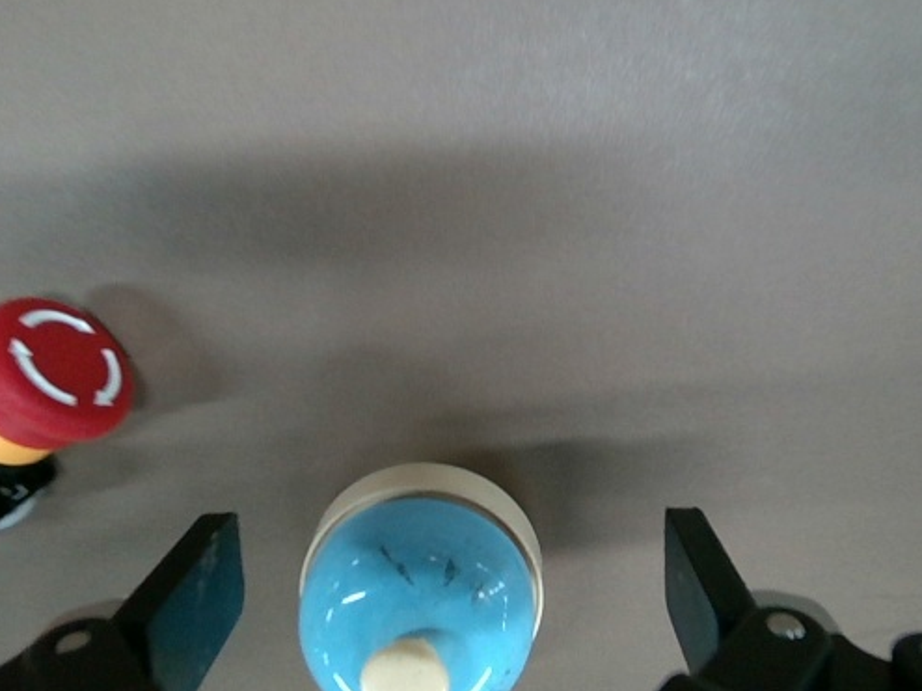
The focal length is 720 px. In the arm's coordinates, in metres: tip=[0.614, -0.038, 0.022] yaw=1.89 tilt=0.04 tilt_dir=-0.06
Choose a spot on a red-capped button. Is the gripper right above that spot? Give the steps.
Red-capped button: pixel (45, 371)
Where the gripper would land: (457, 485)
Offset right in the picture ≈ -0.092 m
Offset up in the picture ≈ 0.036 m
Picture right, in the arm's axes = (cos(yaw), sin(yaw)) = (cos(1.89), sin(1.89)) = (-0.314, 0.949)
Picture up, in the arm's axes = (-sin(yaw), cos(yaw)) = (-0.949, -0.314)
Move = offset right × picture right + offset up × picture up = -0.092 × (-0.314, 0.949) + 0.036 × (-0.949, -0.314) = (-0.005, -0.099) m
Goal = tip + move = (0.614, -0.038) + (-0.005, -0.099) = (0.609, -0.137) m
Distance to move = √((-0.005)² + (-0.099)²) = 0.099 m
Lined up (within 0.02 m)? 0.099 ≥ 0.02, so no
